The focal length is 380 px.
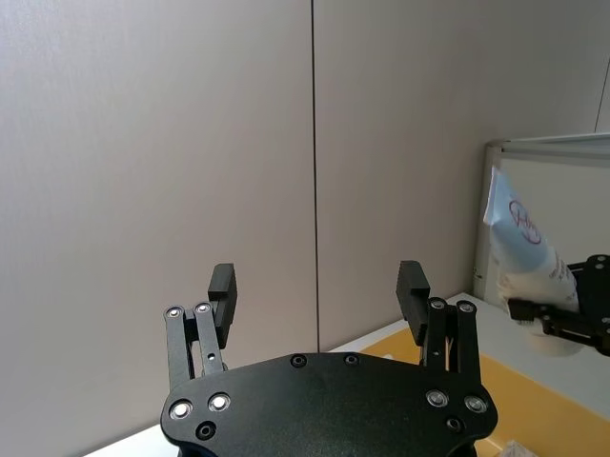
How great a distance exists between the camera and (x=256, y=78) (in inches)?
19.41

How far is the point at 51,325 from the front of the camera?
416 millimetres

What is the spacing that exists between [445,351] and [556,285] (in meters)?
0.208

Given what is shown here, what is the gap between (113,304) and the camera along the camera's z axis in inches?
17.76

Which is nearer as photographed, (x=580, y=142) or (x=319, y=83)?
(x=319, y=83)

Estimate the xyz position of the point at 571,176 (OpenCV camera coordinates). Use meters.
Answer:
(0.481, -0.096, 0.667)

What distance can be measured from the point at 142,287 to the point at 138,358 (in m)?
0.100

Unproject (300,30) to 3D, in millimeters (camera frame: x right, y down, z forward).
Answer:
(-5, -273, 511)

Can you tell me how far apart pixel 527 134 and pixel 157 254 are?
34.97 inches

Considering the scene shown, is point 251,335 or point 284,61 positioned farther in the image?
point 251,335

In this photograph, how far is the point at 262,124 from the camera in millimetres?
514

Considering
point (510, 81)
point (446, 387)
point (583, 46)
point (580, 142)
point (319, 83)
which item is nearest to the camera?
point (446, 387)

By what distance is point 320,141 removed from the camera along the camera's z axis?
572mm

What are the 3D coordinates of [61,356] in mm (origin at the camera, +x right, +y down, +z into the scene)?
(-282, 147, 430)

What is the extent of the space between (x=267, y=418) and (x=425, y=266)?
2.471 feet

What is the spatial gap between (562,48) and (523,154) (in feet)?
1.233

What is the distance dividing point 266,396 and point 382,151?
1.920 ft

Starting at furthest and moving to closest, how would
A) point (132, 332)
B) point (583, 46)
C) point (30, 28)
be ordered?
1. point (583, 46)
2. point (132, 332)
3. point (30, 28)

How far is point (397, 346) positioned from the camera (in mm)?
538

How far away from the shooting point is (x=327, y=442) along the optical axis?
102 mm

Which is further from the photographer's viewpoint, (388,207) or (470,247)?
(470,247)

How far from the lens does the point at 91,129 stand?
40.3 cm

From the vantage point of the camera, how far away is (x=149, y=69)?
42.0cm
